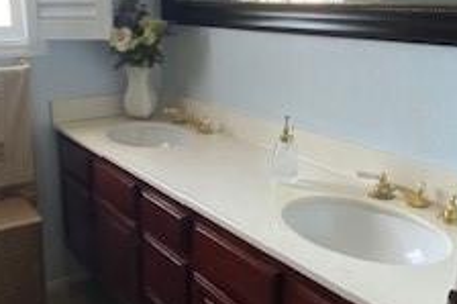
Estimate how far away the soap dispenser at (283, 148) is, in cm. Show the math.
Edge pixels: (285, 115), (285, 181)
Real size ≈ 21.7 cm
Apparent size = 181 - 115 = 66 px
Focal length ≈ 550 px
Distance from the camera = focal length * real size / apparent size = 550 * 21.7 / 66 = 180.8 cm
